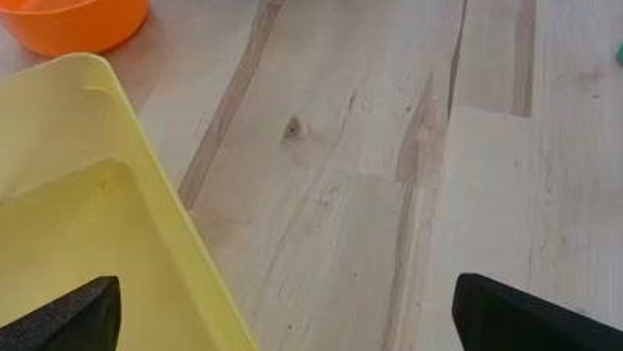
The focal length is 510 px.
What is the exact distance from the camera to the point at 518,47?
1.121 feet

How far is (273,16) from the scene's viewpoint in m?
0.354

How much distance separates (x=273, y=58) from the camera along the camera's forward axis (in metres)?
0.330

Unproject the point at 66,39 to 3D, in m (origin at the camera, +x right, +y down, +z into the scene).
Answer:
(-0.153, -0.085, 0.304)

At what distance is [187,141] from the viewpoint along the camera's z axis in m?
0.286

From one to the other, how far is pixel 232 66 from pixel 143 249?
13.7 cm

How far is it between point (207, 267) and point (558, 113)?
0.227 metres

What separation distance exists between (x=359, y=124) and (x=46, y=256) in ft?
0.605

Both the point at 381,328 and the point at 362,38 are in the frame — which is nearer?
the point at 381,328

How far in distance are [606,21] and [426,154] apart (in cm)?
16.9

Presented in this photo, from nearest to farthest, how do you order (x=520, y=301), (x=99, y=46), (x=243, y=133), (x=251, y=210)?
(x=520, y=301), (x=251, y=210), (x=243, y=133), (x=99, y=46)

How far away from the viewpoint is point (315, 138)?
11.47 inches

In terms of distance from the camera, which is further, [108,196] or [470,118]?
[470,118]

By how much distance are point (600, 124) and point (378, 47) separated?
0.133m

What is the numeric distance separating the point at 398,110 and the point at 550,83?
93 mm

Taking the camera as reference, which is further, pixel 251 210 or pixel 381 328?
pixel 251 210

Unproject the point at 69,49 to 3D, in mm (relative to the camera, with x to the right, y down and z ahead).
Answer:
(-155, -81, 312)

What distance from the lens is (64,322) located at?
2.96 inches

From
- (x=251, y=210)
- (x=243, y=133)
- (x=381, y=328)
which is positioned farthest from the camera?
(x=243, y=133)

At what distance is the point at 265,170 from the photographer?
10.90 inches

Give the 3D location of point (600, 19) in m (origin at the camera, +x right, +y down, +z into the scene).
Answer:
(0.184, -0.100, 0.360)

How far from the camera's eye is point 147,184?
249mm

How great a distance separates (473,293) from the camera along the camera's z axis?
102 mm
